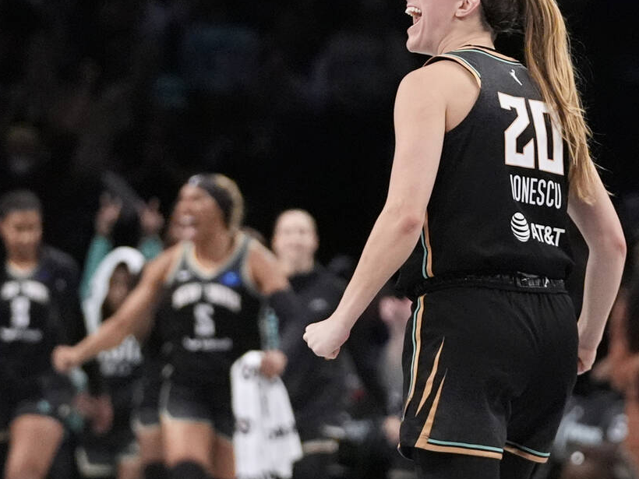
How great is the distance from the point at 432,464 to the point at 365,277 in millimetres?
392

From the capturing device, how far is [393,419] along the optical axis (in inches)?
589

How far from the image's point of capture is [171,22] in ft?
72.2

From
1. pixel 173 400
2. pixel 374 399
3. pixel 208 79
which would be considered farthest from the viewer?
pixel 208 79

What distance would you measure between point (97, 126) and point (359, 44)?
2235 millimetres

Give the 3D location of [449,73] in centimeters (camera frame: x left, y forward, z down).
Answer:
(-27, 525, -34)

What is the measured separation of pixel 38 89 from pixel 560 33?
15849 millimetres

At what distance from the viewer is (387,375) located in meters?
17.4

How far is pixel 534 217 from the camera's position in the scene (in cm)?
535

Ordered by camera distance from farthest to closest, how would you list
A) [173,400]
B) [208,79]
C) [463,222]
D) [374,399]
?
[208,79]
[374,399]
[173,400]
[463,222]

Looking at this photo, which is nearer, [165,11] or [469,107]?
[469,107]

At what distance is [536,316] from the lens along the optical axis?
5.25m

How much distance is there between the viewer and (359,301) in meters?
5.06

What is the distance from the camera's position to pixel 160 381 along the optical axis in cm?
1536

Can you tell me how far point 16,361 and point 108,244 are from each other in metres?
3.81

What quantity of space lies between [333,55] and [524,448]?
1560 centimetres

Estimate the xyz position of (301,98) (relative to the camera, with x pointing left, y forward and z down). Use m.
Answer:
(0.14, 21.02, -1.16)

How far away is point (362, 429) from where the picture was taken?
18.4 meters

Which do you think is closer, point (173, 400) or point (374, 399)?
point (173, 400)

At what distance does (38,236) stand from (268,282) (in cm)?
253

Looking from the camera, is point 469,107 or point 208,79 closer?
point 469,107

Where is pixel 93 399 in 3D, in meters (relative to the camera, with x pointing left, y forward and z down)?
(1.49, 16.95, 1.06)

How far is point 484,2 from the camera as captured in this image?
5.55 m
